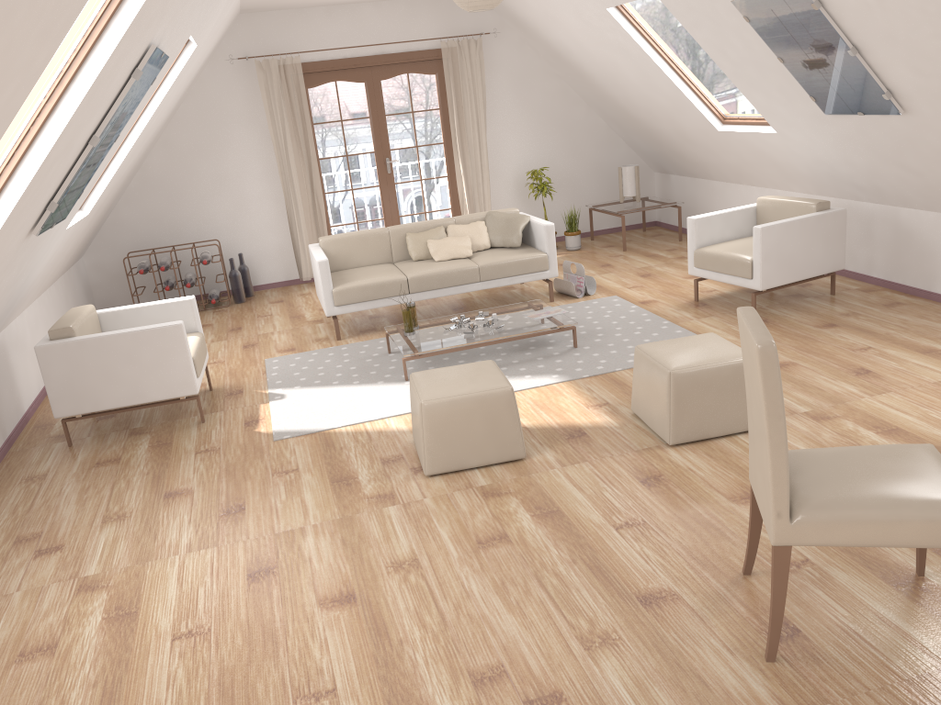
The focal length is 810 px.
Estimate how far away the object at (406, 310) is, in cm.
544.3
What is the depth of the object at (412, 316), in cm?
558.8
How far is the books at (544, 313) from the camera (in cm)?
562.4
